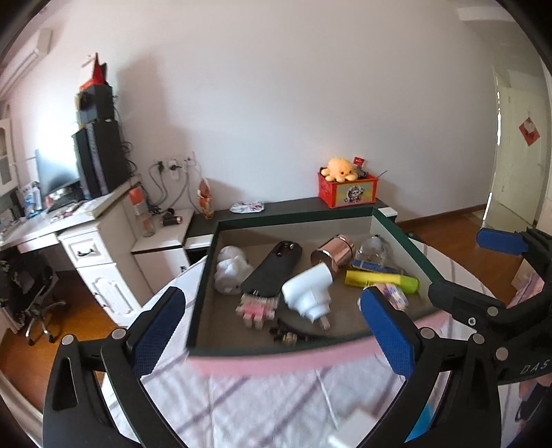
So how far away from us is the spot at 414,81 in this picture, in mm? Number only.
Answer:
1041
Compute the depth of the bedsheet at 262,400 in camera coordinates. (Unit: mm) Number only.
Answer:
150
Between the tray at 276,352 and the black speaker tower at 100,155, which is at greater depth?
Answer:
black speaker tower
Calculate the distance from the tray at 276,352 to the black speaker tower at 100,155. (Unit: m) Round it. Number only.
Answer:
1.08
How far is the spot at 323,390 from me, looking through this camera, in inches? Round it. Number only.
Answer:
6
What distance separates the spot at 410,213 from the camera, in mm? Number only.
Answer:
1588
